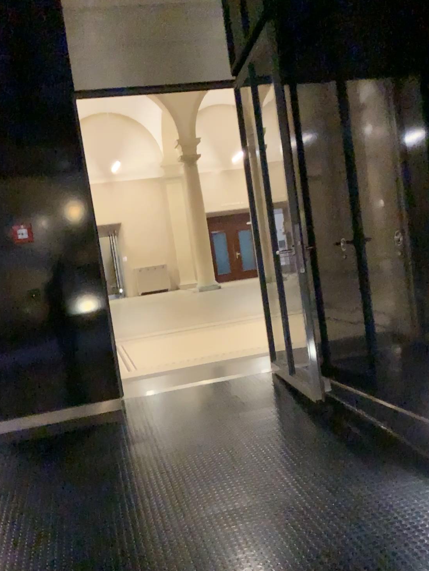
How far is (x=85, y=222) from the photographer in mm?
4825

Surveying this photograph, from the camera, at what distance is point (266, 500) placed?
299 centimetres

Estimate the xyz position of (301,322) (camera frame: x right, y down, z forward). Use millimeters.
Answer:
(645, 270, 4572)

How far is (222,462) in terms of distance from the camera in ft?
11.6

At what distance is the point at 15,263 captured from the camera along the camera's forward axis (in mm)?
4689

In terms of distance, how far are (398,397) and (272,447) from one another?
0.79 m

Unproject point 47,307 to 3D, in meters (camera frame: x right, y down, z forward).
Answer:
(-1.29, 0.17, 4.84)

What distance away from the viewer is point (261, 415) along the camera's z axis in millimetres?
4317

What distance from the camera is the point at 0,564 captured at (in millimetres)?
2761

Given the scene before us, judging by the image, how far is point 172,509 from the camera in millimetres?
3037

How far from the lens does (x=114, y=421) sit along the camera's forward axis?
4.41 metres

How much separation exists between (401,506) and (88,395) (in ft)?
9.00

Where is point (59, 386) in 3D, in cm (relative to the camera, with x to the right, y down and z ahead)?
(-122, 79, 491)

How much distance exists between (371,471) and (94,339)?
2.52 meters

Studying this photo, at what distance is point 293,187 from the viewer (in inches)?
161
